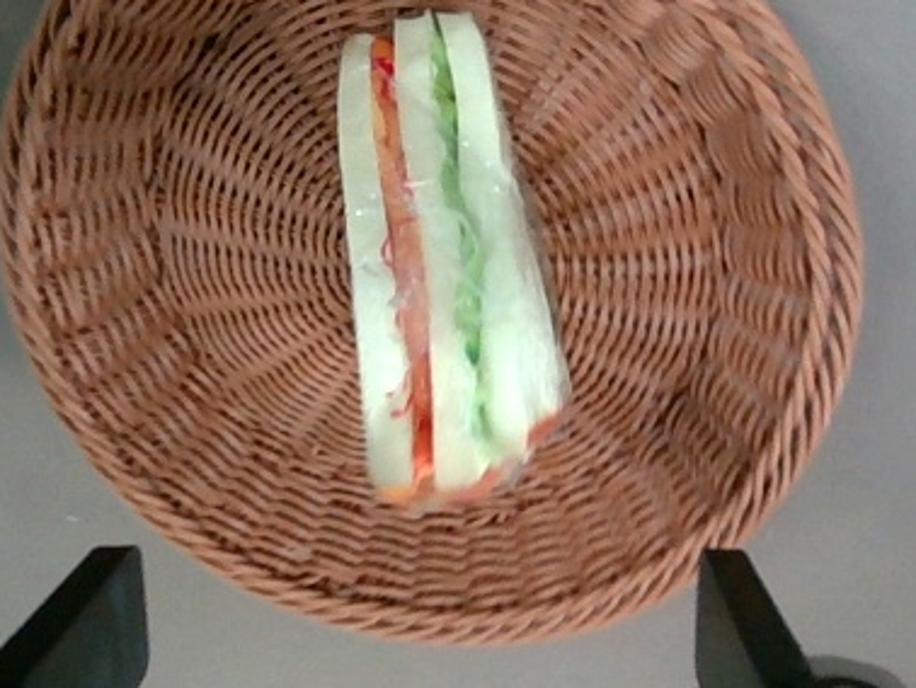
Question: In this wrist-camera shot, is the wicker basket at (x=735, y=129) to the right or the left of the sandwich at (x=439, y=265)?
A. right
B. left
Answer: A.

Question: To get the sandwich at (x=439, y=265) to the wicker basket at (x=735, y=129), which way does it have to go in the frame: down or up?
A. down
B. up
Answer: B.

Question: Would the gripper's fingertips be past the sandwich at (x=439, y=265) after a 49 mm push forward?
A. No
B. Yes
Answer: A.

